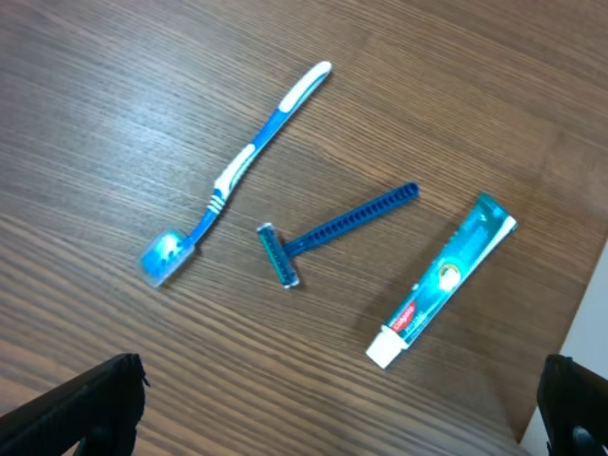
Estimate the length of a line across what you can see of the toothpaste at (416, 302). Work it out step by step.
True size ~ 14.2 cm
Edges: (369, 355), (501, 208)
Apparent size = sqrt((501 - 369)**2 + (355 - 208)**2) = 198 px
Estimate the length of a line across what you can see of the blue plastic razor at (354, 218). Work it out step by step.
True size ~ 11.3 cm
Edges: (269, 259), (418, 189)
Apparent size = sqrt((418 - 269)**2 + (259 - 189)**2) = 165 px
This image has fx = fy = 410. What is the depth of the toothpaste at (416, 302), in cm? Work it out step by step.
Depth = focal length * true size / apparent size = 410 * 14.2 / 198 = 29.4 cm
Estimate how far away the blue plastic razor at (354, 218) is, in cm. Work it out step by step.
Depth = focal length * true size / apparent size = 410 * 11.3 / 165 = 28.1 cm
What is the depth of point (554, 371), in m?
0.089
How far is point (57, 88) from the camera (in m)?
0.266
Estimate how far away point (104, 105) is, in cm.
27.0
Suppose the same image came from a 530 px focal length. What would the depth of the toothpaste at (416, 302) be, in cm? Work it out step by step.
Depth = focal length * true size / apparent size = 530 * 14.2 / 198 = 38.0 cm
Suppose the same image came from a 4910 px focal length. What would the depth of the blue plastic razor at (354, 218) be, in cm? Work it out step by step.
Depth = focal length * true size / apparent size = 4910 * 11.3 / 165 = 336.3 cm
